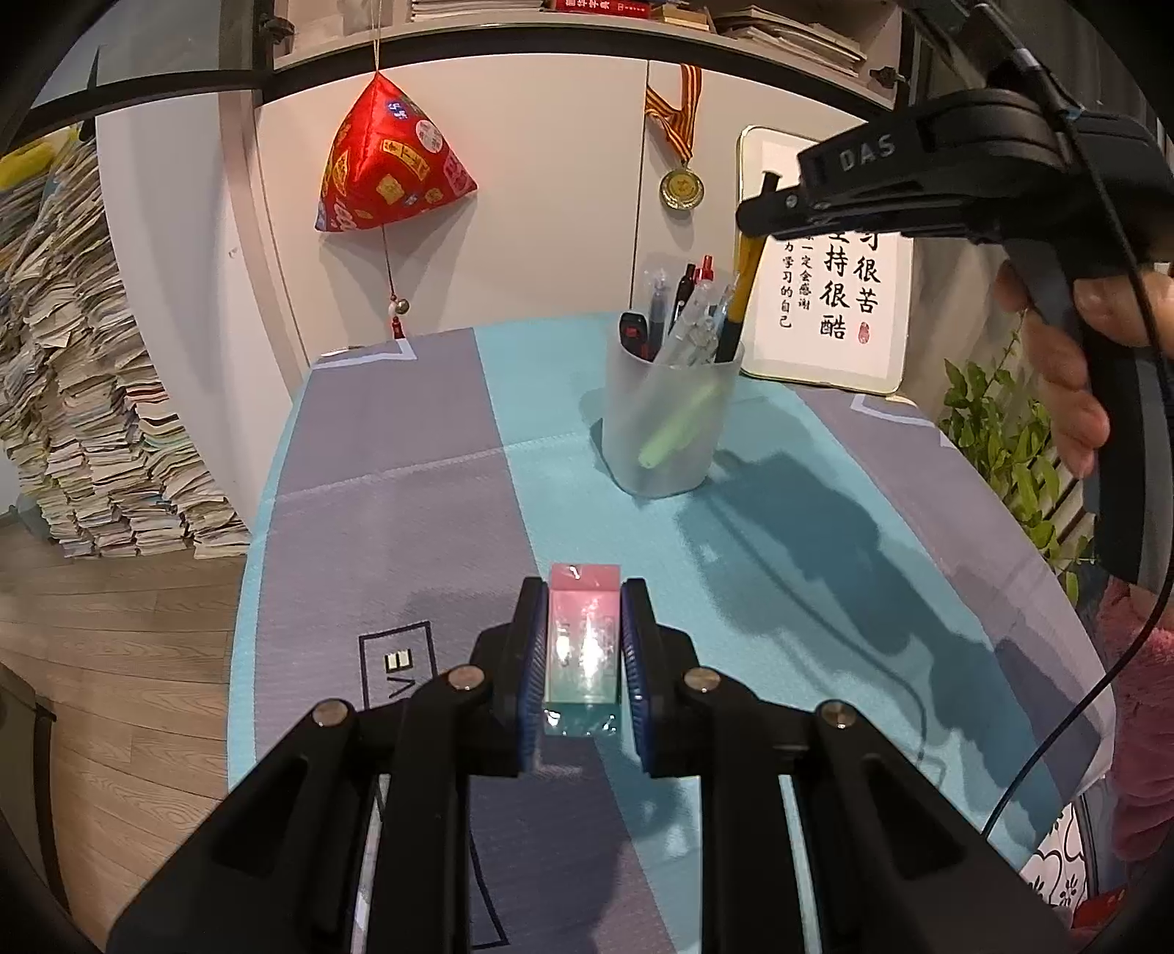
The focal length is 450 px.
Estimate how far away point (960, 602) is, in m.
0.215
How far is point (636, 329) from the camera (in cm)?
20.4
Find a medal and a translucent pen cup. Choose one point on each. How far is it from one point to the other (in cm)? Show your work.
Medal: at (682, 190), depth ≈ 53.8 cm
Translucent pen cup: at (662, 415), depth ≈ 22.9 cm
Difference across the image ≈ 39.1 cm
Depth difference = 53.8 - 22.9 = 30.9 cm
Total distance = √(difference across the image² + depth difference²) = √(39.1² + 30.9²) = 49.8 cm
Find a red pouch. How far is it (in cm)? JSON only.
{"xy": [393, 166], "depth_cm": 33.4}
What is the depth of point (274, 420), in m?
0.569
